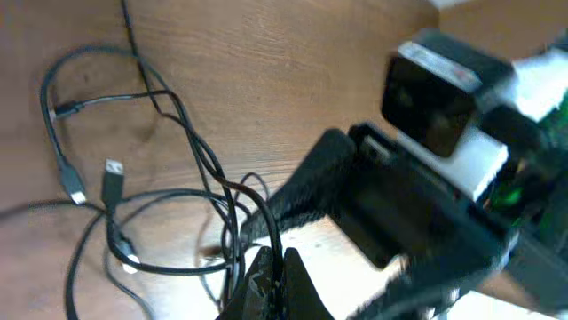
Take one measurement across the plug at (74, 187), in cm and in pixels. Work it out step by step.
True span ≈ 4.0 cm
Opposite edges: (60, 159), (82, 203)
Span in the image = √((82 - 60)² + (203 - 159)²) = 49 px
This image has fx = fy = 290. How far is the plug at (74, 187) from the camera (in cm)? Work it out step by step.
Distance = focal length × true span / span in the image = 290 × 4.0 / 49 = 23.7 cm
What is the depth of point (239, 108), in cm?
35.6
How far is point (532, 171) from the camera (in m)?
0.183
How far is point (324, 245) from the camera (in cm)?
48.4
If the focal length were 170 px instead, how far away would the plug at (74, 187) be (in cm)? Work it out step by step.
Distance = focal length × true span / span in the image = 170 × 4.0 / 49 = 13.9 cm
